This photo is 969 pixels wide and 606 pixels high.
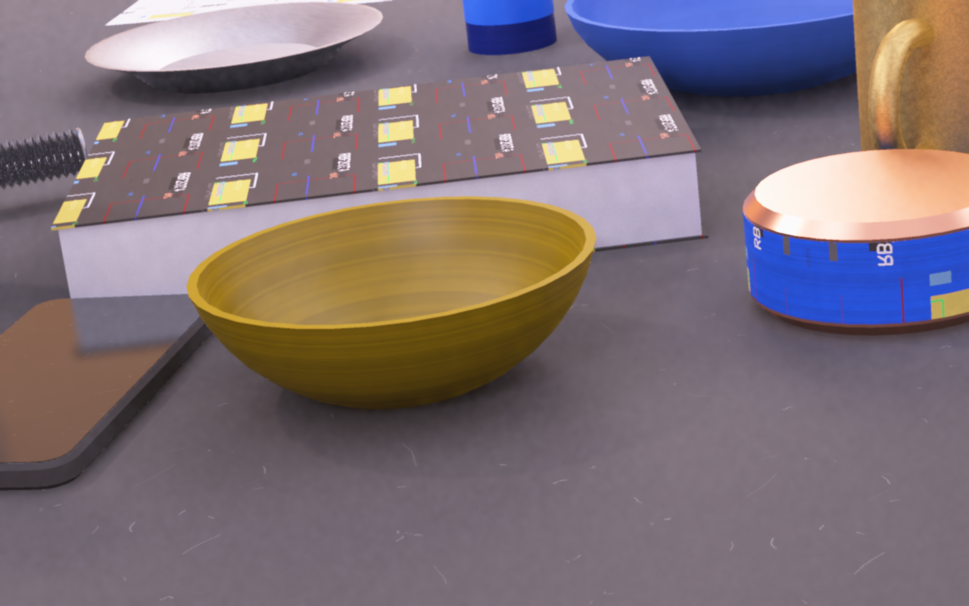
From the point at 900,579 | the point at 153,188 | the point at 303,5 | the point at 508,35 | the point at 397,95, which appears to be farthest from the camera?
the point at 303,5

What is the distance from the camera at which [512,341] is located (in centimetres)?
60.4

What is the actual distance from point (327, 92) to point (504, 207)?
361mm

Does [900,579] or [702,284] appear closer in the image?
[900,579]

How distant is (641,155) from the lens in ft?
2.417

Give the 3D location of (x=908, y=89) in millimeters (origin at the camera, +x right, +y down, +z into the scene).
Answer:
(144, -73, 737)

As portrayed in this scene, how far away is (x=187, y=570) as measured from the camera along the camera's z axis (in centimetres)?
53.8

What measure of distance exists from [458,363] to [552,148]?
0.584ft

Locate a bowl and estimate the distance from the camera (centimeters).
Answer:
(391, 284), 69.0 centimeters

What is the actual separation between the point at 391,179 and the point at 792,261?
16.4 centimetres

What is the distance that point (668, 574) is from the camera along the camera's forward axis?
50.6 centimetres

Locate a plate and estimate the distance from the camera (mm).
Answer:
[235, 45], 1135 mm

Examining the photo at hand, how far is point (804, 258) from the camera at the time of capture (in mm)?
637

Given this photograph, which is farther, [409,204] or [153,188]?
[153,188]

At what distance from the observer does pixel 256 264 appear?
2.212ft

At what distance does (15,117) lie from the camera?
1053 millimetres

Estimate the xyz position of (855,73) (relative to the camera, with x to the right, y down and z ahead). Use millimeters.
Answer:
(162, -100, 946)

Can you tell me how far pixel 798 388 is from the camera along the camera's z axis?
0.606m

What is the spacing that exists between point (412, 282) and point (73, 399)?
0.115 m
